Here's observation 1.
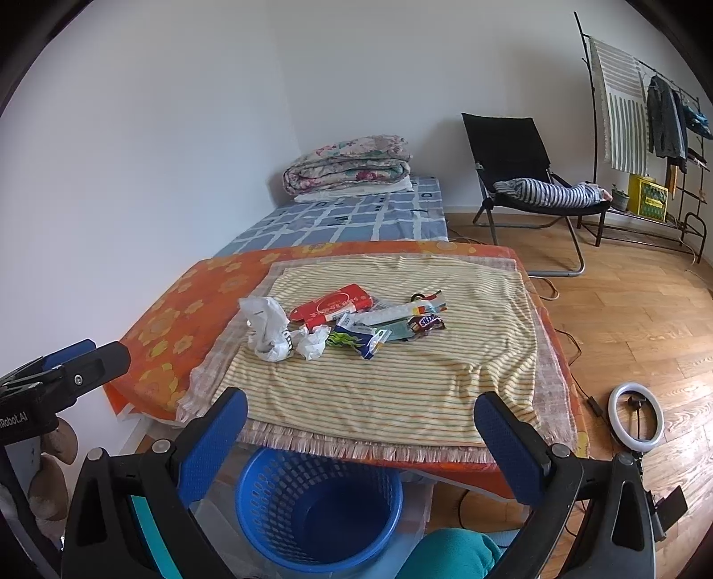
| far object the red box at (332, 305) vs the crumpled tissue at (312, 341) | the red box |
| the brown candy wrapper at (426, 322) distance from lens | 45.1 cm |
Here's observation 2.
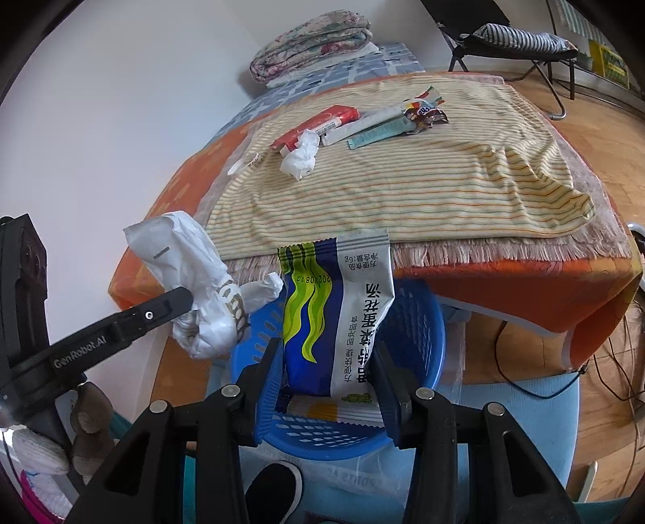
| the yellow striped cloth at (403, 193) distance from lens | 23.6 cm |
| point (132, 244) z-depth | 14.3 cm |
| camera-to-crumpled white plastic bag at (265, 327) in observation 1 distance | 44.7 cm |
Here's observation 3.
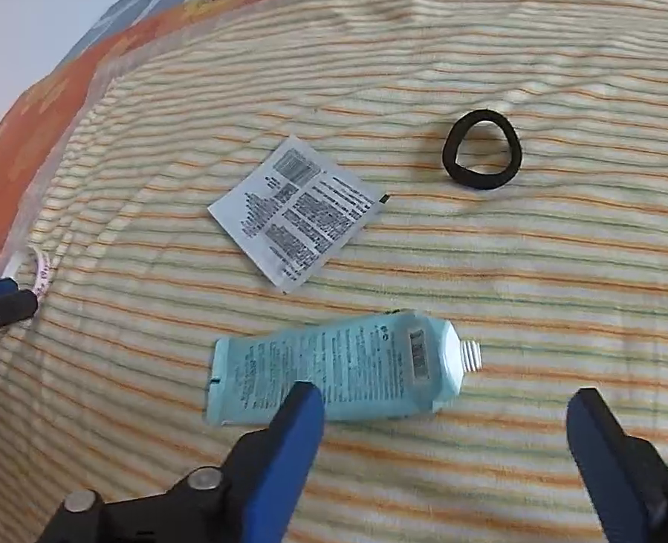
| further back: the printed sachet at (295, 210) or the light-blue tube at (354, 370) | the printed sachet |
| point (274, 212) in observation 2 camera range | 30.3 cm |
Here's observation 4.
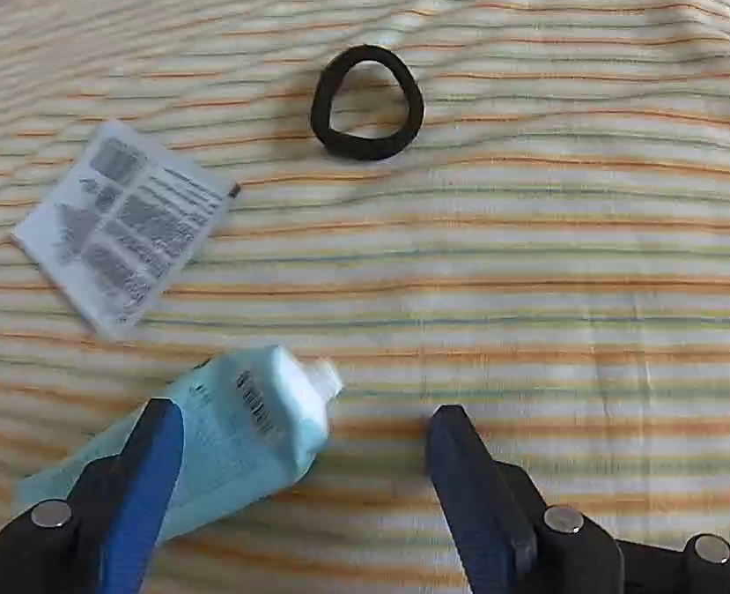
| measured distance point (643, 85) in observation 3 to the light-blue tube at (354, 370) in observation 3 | 19.6 cm |
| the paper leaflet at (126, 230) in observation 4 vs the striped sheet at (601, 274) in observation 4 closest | the striped sheet |
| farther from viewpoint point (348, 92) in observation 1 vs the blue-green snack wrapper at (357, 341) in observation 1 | point (348, 92) in observation 1 |
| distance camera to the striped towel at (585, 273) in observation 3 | 14.8 cm |
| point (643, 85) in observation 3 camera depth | 17.8 cm |
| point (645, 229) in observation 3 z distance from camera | 14.6 cm |
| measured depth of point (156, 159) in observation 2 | 75.7 cm |
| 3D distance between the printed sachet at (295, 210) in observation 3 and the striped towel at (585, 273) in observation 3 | 12.7 cm |
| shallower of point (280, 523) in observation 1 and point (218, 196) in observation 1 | point (280, 523) in observation 1 |
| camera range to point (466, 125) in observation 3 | 19.3 cm |
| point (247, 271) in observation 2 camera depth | 27.5 cm |
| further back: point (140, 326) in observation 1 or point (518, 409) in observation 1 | point (140, 326) in observation 1 |
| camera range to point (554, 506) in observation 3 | 11.5 cm |
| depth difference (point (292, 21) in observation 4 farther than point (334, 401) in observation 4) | 5.5 cm |
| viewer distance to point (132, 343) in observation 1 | 62.8 cm |
